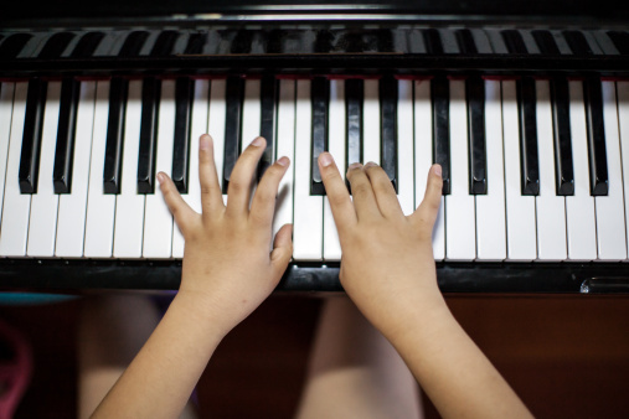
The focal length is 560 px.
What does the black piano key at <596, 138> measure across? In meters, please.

0.013 meters

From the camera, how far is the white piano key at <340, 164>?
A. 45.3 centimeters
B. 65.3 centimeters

A. 45.3 centimeters

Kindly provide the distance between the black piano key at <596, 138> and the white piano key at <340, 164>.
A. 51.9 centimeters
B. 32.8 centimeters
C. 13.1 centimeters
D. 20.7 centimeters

D. 20.7 centimeters

